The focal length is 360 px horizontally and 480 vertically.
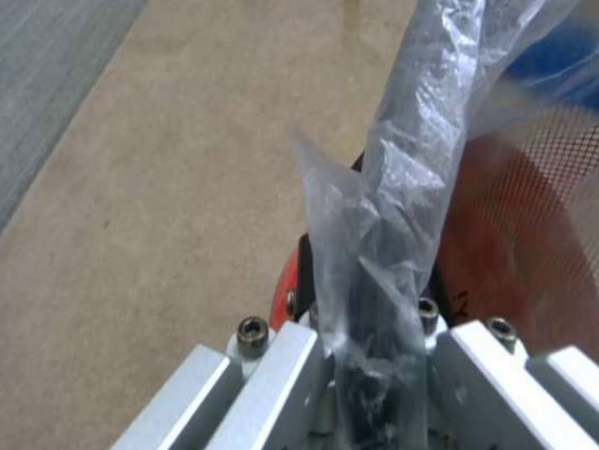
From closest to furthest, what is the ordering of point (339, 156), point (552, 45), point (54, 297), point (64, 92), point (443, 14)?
point (443, 14), point (552, 45), point (54, 297), point (339, 156), point (64, 92)

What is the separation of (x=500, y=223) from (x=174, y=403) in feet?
0.669

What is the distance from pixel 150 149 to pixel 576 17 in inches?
25.08

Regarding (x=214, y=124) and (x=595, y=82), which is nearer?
(x=595, y=82)

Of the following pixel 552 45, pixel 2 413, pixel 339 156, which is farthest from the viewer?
pixel 339 156

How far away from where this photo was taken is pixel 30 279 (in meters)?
0.522

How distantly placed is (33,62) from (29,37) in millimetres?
95

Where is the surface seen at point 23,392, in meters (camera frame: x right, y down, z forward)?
(-0.332, 0.151, 0.442)

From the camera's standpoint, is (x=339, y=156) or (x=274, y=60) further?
(x=274, y=60)

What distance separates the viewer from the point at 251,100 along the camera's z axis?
708mm

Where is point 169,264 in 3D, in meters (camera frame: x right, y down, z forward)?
(-0.188, 0.043, 0.525)

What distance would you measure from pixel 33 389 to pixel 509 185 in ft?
1.746

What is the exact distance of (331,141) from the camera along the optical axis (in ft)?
2.106

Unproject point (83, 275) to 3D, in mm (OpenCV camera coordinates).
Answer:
(-308, 54, 522)

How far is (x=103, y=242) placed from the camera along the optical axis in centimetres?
55.0

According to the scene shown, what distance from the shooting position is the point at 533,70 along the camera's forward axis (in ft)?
0.505

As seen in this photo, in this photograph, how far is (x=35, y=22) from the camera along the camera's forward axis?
2.940ft

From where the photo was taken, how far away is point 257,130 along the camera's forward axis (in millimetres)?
663

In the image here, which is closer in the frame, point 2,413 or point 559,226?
point 559,226

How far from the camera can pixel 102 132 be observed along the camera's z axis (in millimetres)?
678

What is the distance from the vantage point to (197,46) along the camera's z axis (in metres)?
0.815

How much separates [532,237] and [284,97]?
57.0cm

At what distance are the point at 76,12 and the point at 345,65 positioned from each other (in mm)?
693
